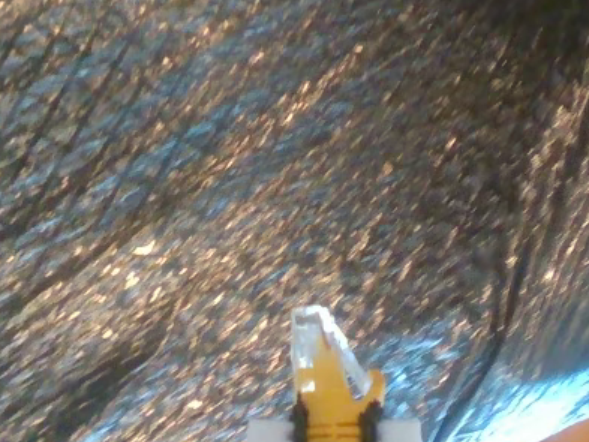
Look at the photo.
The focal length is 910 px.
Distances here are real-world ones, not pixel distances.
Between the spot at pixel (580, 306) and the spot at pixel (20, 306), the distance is 21.1 cm.
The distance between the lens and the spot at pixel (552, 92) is 32.8 cm.
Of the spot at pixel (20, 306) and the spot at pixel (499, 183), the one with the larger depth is the spot at pixel (499, 183).
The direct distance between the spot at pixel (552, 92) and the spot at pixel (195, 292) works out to 14.7 cm.
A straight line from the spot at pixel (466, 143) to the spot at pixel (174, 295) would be 11.5 cm long.
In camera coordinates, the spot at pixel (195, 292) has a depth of 30.0 cm.
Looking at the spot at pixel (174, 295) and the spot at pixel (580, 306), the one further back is the spot at pixel (580, 306).
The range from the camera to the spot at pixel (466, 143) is 32.1 cm.
